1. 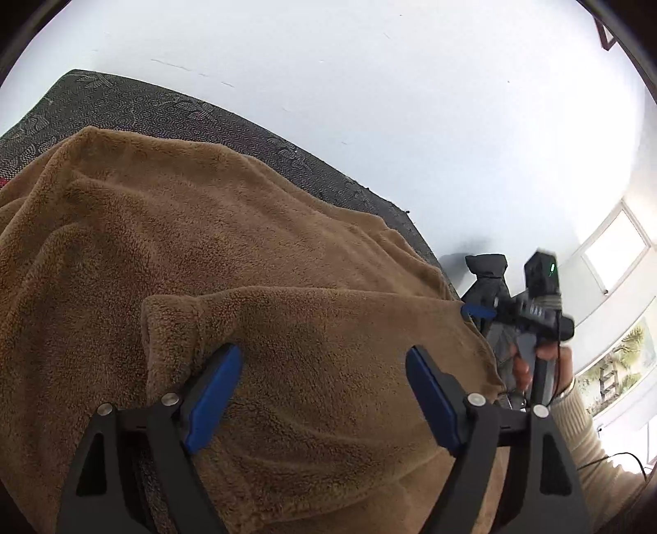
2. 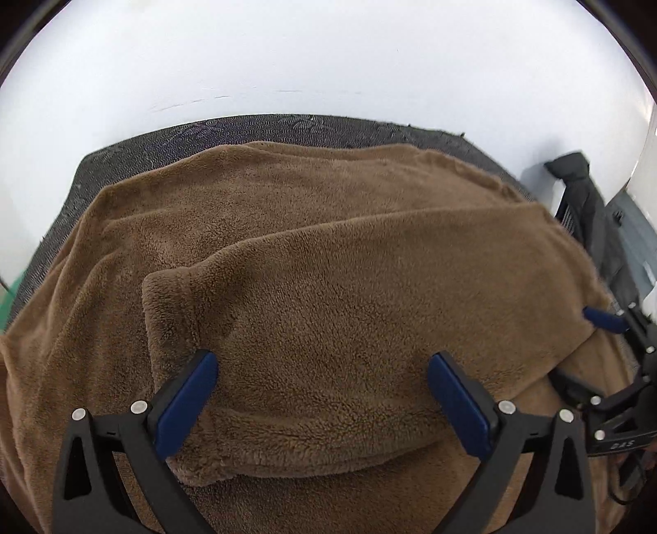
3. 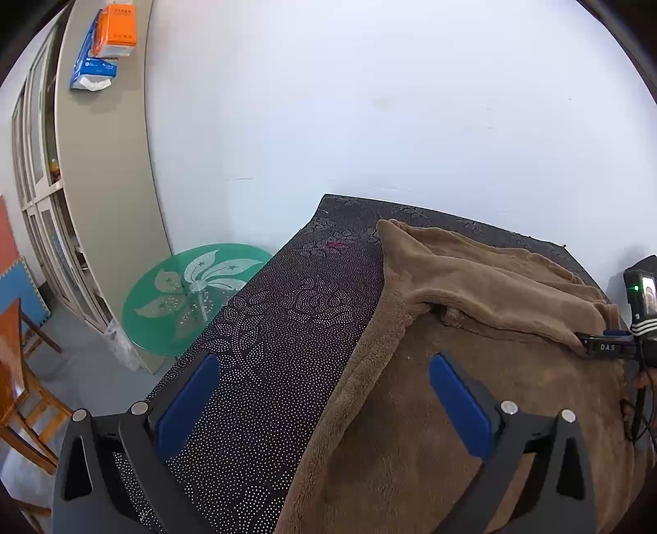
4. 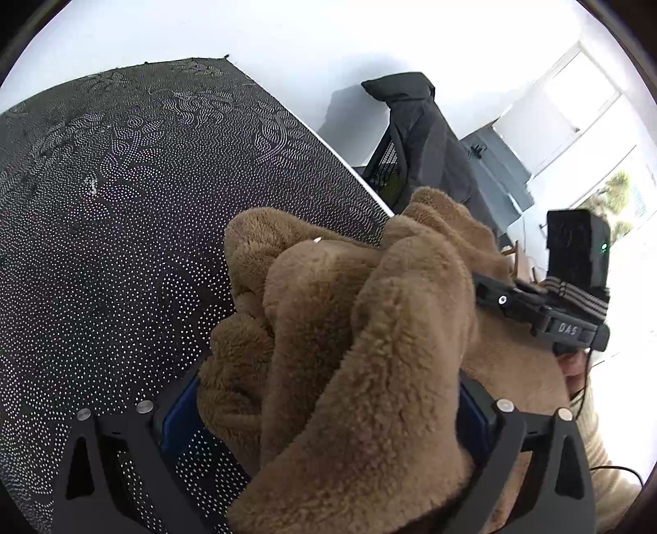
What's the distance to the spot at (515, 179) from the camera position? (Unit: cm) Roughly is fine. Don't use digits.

Two hundred twenty-five centimetres

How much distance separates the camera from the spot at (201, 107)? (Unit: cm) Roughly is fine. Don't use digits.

Twenty-five centimetres

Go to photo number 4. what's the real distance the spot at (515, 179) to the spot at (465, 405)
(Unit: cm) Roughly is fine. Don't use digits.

Three hundred forty centimetres

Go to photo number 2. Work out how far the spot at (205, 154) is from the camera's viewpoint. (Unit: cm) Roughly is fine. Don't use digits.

Twenty-one centimetres

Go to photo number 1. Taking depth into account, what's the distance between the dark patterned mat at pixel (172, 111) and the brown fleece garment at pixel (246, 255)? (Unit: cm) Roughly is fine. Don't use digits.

Twenty-three centimetres

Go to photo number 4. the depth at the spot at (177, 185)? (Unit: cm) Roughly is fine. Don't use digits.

Nineteen centimetres

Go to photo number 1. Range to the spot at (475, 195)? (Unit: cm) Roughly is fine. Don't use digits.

Seventy-four centimetres

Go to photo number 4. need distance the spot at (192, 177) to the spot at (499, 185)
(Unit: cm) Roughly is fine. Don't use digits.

Three hundred thirteen centimetres

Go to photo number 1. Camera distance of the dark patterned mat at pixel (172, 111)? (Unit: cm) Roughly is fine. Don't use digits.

Twenty-two centimetres

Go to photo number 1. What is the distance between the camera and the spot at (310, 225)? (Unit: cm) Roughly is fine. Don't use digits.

Twenty-four centimetres

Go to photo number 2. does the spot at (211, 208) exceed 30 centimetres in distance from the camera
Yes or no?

No

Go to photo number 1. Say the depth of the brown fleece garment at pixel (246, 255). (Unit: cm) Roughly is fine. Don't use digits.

Seventeen centimetres

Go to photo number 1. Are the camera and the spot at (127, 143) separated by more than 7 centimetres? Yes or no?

Yes

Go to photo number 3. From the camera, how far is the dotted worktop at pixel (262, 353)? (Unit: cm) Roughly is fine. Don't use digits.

Twenty-two centimetres

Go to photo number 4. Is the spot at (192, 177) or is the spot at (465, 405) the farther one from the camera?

The spot at (192, 177)

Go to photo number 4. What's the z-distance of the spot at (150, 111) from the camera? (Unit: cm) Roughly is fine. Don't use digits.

Twenty-one centimetres

